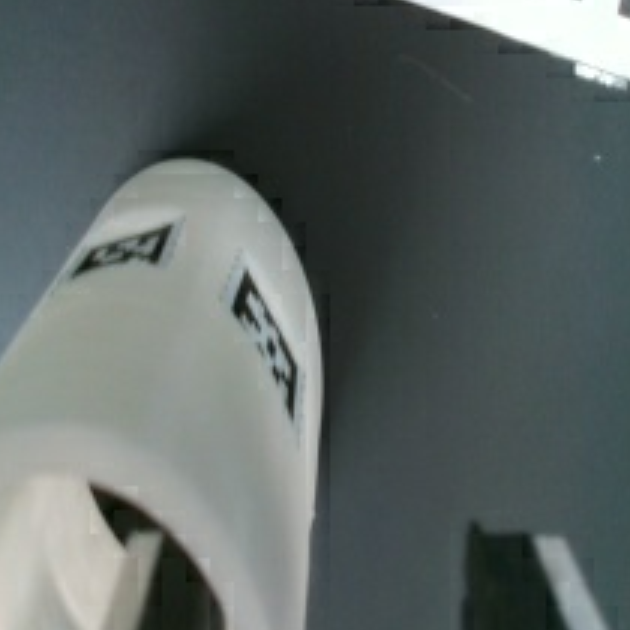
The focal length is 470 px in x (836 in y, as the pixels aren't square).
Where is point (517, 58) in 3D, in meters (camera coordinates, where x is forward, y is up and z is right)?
(0.157, 0.047, 0.067)

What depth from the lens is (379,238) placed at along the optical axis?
16.0cm

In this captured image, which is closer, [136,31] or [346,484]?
[136,31]

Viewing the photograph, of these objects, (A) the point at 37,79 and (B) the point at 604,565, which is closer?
(A) the point at 37,79

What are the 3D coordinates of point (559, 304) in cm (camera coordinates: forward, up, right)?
(16.8, 0.2, 8.6)

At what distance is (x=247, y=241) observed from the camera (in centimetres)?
12.5

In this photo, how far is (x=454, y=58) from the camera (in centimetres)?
15.5

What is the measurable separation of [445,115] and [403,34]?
0.020 meters

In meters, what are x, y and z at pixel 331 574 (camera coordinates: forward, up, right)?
(0.174, -0.054, 0.006)

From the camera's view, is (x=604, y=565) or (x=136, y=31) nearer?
(x=136, y=31)

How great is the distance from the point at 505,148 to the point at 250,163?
0.280 feet

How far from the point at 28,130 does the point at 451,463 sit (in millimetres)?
155

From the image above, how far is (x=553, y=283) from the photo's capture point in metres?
0.167

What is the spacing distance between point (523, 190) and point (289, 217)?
80 mm

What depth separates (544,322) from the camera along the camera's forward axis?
0.169 meters

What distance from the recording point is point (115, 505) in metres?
0.162

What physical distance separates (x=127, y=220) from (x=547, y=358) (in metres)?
0.141

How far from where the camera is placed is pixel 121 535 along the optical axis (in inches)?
6.35

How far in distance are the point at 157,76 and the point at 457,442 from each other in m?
0.124

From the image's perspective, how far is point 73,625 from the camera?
0.125 metres

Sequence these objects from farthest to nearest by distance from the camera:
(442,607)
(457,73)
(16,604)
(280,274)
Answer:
(442,607) > (457,73) > (280,274) > (16,604)

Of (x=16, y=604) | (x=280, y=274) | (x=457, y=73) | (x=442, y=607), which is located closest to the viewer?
(x=16, y=604)

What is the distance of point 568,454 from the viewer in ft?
0.575
